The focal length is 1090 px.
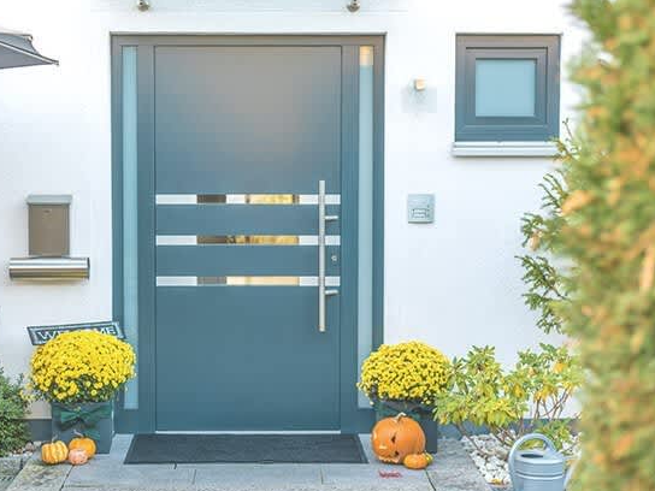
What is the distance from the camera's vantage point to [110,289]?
6.13 meters

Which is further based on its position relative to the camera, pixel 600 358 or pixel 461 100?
pixel 461 100

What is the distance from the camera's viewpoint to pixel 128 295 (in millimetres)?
6248

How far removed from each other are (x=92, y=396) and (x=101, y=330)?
560mm

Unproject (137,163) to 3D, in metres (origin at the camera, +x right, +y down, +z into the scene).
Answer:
(-1.08, -0.47, 6.19)

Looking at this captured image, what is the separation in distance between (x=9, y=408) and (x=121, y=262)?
40.3 inches

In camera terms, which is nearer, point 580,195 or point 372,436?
point 580,195

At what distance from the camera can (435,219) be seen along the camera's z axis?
6.25 m

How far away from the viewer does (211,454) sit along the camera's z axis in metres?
5.83

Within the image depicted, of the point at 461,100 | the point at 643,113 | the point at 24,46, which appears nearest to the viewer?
the point at 643,113

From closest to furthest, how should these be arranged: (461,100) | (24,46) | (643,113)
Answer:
(643,113) → (24,46) → (461,100)

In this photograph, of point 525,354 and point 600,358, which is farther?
point 525,354

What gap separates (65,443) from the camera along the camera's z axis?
5.64 meters

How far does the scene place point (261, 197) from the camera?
6.24 m

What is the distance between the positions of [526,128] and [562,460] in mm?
1983

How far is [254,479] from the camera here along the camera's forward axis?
17.6 ft

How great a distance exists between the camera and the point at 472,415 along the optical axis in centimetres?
542

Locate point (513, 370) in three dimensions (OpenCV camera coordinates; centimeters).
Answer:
(105, 71, 624)

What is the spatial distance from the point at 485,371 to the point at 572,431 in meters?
0.97

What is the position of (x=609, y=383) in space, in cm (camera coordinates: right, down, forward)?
(56, 28, 221)

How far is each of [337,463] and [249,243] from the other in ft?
4.52

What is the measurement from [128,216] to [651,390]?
4572 mm

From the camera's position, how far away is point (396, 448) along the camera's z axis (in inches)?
220
